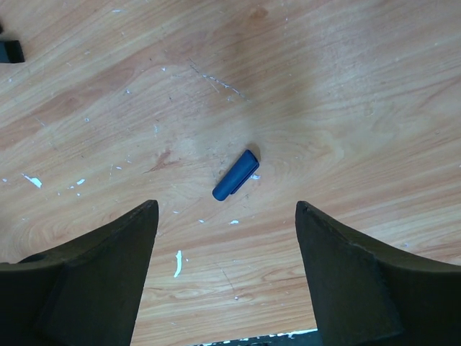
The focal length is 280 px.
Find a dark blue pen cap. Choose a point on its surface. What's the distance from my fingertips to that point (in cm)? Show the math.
Where the fingertips would meet: at (216, 208), depth ≈ 14.9 cm
Dark blue pen cap: at (245, 166), depth ≈ 18.4 cm
Ahead = object depth - fingertip depth = 18.4 - 14.9 = 3.5 cm
Right of the fingertips ≈ 1.8 cm
Down from the fingertips ≈ -2.3 cm
Straight-line distance = √(ahead² + right² + down²) = √(3.5² + 1.8² + (-2.3)²) = 4.6 cm
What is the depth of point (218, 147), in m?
0.19
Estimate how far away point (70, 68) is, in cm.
17.9
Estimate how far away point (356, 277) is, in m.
0.08
